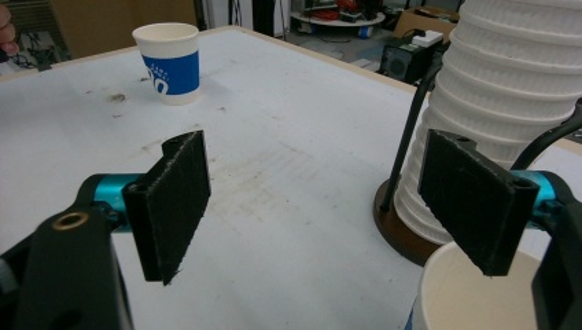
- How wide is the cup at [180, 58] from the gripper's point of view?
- Close to 6.6 centimeters.
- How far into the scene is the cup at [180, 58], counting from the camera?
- 38.4 centimeters, roughly.
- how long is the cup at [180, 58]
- Somewhere around 11.3 centimeters.
